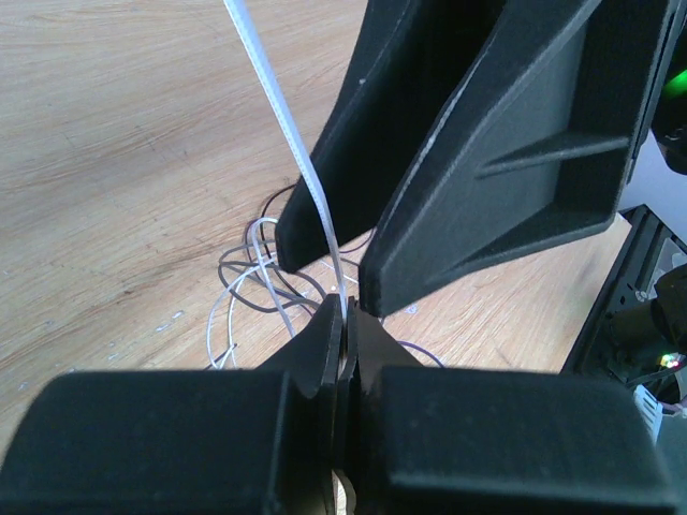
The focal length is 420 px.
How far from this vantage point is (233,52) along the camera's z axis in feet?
1.63

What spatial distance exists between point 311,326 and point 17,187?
34.2cm

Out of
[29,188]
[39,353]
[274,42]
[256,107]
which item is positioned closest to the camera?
[39,353]

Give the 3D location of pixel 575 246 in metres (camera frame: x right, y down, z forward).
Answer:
(0.326, -0.018, 0.586)

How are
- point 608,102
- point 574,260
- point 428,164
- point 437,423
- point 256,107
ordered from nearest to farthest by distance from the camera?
point 437,423, point 428,164, point 608,102, point 256,107, point 574,260

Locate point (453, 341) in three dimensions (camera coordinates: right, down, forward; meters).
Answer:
(0.112, 0.084, 0.427)

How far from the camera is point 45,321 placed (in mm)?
295

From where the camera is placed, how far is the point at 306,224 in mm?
103

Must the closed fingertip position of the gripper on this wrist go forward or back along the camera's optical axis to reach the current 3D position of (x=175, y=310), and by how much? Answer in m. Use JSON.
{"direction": "forward", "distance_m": 0.184}

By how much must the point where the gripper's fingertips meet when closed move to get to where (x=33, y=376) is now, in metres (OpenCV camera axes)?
(-0.201, 0.060, 0.128)

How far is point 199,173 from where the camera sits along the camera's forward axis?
402mm

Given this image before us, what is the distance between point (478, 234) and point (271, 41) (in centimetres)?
52.3

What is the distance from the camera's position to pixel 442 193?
8.5cm

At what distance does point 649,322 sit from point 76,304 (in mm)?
569

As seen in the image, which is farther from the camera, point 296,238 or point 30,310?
point 30,310

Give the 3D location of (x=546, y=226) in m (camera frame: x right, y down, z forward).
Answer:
(0.055, -0.009, 0.113)

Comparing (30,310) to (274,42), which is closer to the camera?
(30,310)

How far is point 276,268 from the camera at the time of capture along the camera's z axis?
1.268ft

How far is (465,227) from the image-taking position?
0.313ft

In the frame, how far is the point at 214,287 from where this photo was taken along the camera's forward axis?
1.168ft

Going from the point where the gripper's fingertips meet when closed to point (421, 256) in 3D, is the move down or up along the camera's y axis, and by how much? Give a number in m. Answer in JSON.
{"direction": "up", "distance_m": 0.018}

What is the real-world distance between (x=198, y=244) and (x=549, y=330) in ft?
1.31

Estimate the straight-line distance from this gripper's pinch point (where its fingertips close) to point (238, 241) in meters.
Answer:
0.25

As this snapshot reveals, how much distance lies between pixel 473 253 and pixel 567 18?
0.172 feet

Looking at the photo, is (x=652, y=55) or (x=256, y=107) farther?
(x=256, y=107)

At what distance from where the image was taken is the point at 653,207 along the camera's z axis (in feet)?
2.31
